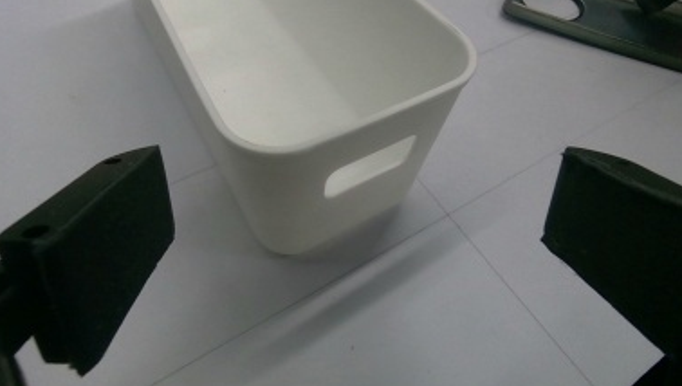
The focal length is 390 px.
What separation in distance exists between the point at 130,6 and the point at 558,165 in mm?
325

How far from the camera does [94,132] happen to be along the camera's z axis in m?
0.231

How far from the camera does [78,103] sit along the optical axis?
0.795 ft

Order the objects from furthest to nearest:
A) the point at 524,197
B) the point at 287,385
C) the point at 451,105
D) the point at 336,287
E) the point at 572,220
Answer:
1. the point at 524,197
2. the point at 336,287
3. the point at 287,385
4. the point at 451,105
5. the point at 572,220

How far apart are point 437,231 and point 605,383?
0.324ft

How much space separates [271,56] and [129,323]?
189 millimetres

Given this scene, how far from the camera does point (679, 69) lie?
0.962ft

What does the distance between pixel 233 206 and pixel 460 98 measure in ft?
0.538

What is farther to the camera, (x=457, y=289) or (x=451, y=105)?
(x=457, y=289)

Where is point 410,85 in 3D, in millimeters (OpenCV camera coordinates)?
(32, -50, 184)

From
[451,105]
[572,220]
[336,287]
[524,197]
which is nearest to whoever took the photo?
[572,220]

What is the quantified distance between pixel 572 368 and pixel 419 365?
7.0 centimetres

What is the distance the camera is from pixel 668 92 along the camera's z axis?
279mm

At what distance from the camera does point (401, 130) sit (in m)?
0.139

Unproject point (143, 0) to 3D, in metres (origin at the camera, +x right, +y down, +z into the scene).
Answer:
(-0.093, -0.090, 0.182)

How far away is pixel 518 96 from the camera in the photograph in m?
0.268

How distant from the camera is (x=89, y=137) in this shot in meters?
0.228

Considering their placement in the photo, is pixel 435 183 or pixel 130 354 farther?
pixel 435 183

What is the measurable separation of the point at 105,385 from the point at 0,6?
0.982 feet

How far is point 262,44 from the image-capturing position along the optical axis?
10.98 inches

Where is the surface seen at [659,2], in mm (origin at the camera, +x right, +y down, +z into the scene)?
(250, -149, 311)

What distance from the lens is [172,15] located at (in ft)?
0.954
